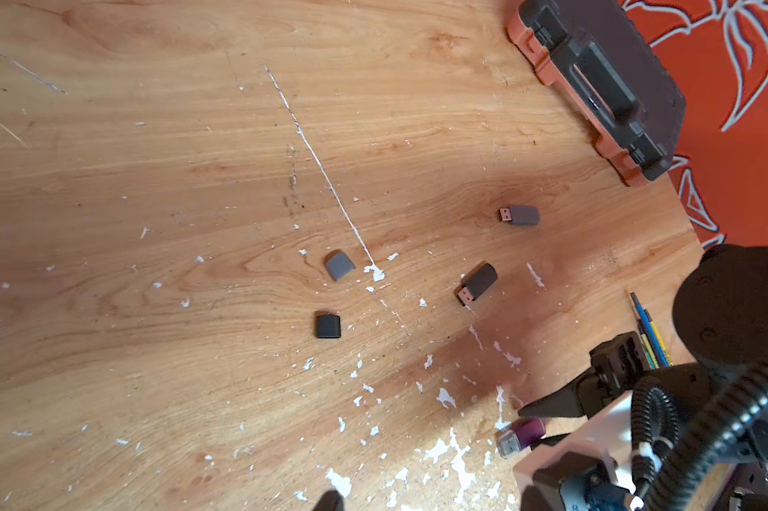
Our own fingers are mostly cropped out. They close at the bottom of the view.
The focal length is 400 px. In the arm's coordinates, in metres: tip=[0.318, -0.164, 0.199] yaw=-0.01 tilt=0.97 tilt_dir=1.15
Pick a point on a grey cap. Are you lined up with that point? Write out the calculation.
Grey cap: pixel (338, 265)
Going straight down, the gripper lands at: (282, 479)
Error right in the picture ≈ 0.021 m
Error up in the picture ≈ 0.135 m
Picture right, in the arm's axes = (cos(yaw), sin(yaw)) = (cos(-0.01), sin(-0.01)) = (1.000, -0.010)
Picture up, in the arm's axes = (-sin(yaw), cos(yaw)) = (0.010, 1.000)
Move = error right · picture right + error up · picture up = 0.021 · (1.000, -0.010) + 0.135 · (0.010, 1.000) = (0.022, 0.135) m
New position = tip + move = (0.318, -0.164) + (0.022, 0.135) = (0.340, -0.029) m
Length of the move = √(0.022² + 0.135²) = 0.137 m
Lined up (within 0.02 m)? 0.137 ≥ 0.02, so no
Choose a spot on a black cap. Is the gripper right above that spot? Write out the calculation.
Black cap: pixel (328, 325)
Going straight down, the gripper lands at: (282, 479)
Error right in the picture ≈ 0.017 m
Error up in the picture ≈ 0.091 m
Picture right, in the arm's axes = (cos(yaw), sin(yaw)) = (cos(-0.01), sin(-0.01)) = (1.000, -0.010)
Picture up, in the arm's axes = (-sin(yaw), cos(yaw)) = (0.010, 1.000)
Move = error right · picture right + error up · picture up = 0.017 · (1.000, -0.010) + 0.091 · (0.010, 1.000) = (0.018, 0.091) m
New position = tip + move = (0.318, -0.164) + (0.018, 0.091) = (0.336, -0.073) m
Length of the move = √(0.018² + 0.091²) = 0.093 m
Lined up (within 0.02 m)? 0.093 ≥ 0.02, so no
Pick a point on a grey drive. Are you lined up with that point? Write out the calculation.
Grey drive: pixel (520, 215)
Going straight down, the gripper lands at: (282, 479)
Error right in the picture ≈ 0.203 m
Error up in the picture ≈ 0.227 m
Picture right, in the arm's axes = (cos(yaw), sin(yaw)) = (cos(-0.01), sin(-0.01)) = (1.000, -0.010)
Picture up, in the arm's axes = (-sin(yaw), cos(yaw)) = (0.010, 1.000)
Move = error right · picture right + error up · picture up = 0.203 · (1.000, -0.010) + 0.227 · (0.010, 1.000) = (0.205, 0.225) m
New position = tip + move = (0.318, -0.164) + (0.205, 0.225) = (0.523, 0.061) m
Length of the move = √(0.205² + 0.225²) = 0.304 m
Lined up (within 0.02 m)? 0.304 ≥ 0.02, so no
